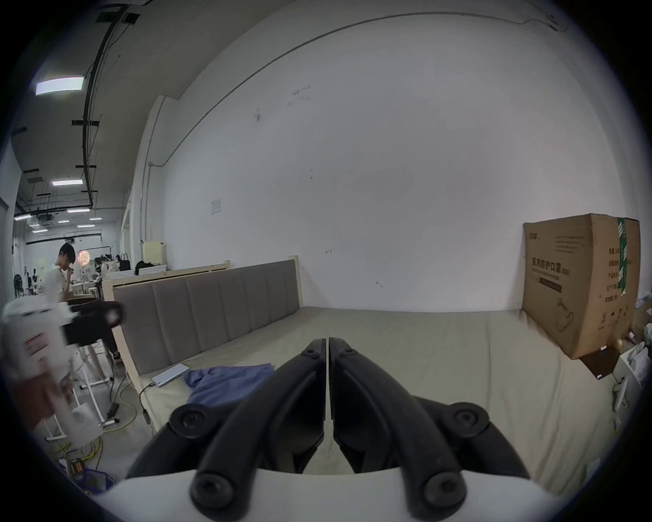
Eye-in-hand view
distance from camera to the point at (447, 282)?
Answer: That's 949 millimeters.
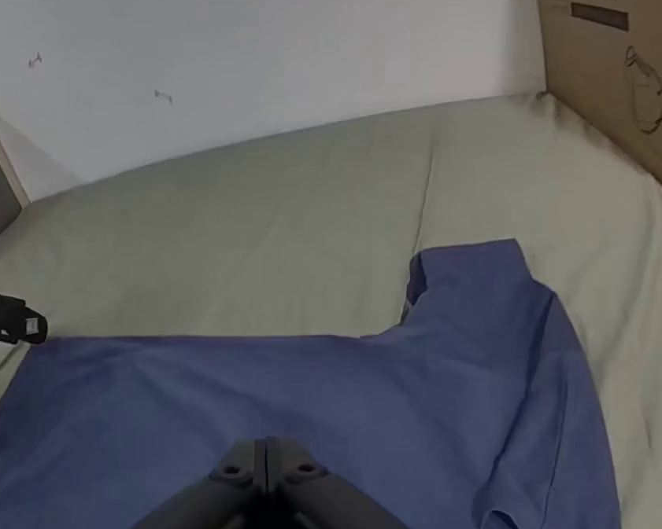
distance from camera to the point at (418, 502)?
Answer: That's 266 millimeters.
